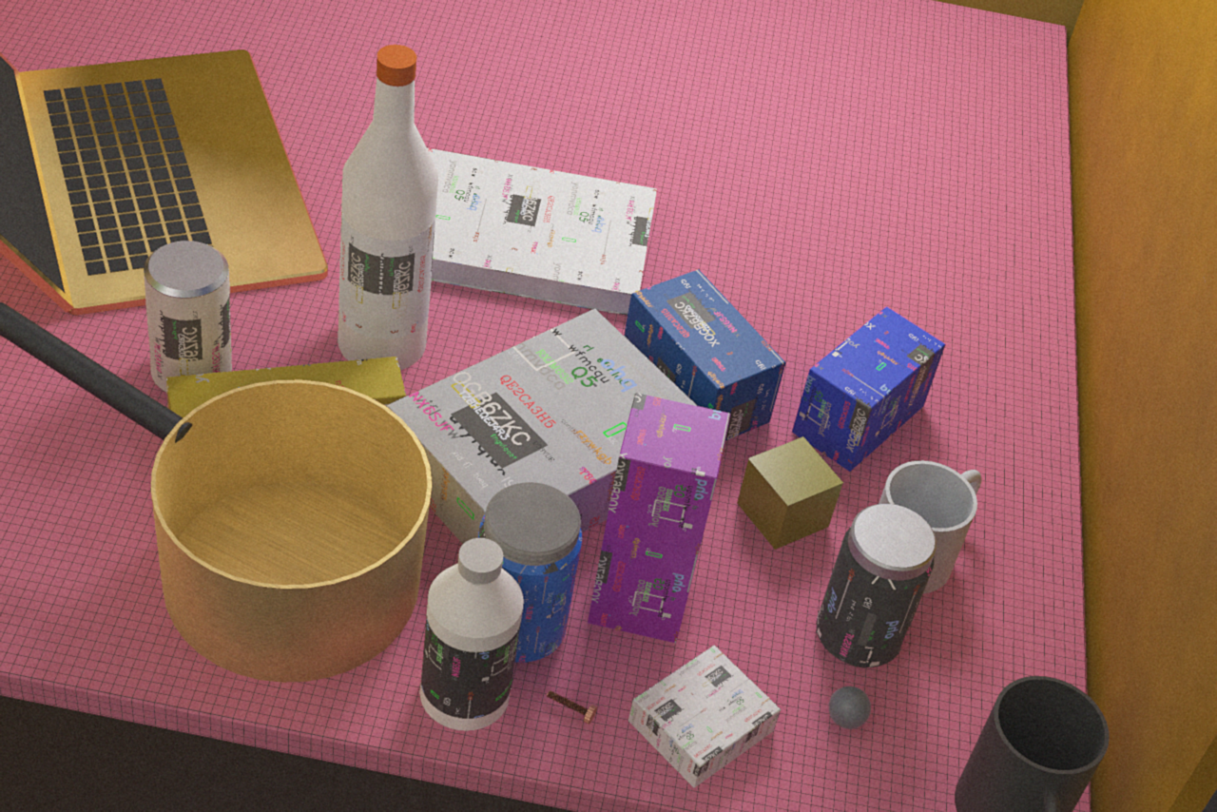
Question: depth from camera for the pot located at (274, 515)
Answer: 1.48 m

Question: Checking: how far is point (796, 503) from my camera right now?
Answer: 1.49 m

Question: Which is at a greater distance from the camera, the book located at (539, 232) or the jar located at (876, 585)?
Answer: the book

